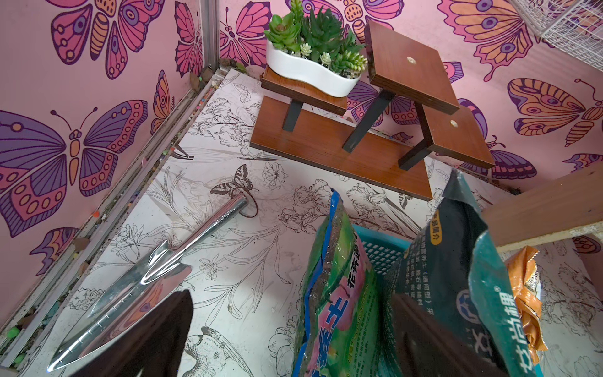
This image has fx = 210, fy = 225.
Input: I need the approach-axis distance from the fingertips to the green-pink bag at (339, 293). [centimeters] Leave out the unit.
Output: 7.1
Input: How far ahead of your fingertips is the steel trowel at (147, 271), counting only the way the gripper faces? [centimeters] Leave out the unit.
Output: 15.1
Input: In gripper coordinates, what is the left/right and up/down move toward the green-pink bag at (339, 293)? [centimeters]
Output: right by 4.4 / down by 8.7
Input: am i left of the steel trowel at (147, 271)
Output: No
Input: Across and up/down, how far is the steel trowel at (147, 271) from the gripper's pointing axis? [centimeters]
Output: left by 20.3 / down by 14.7
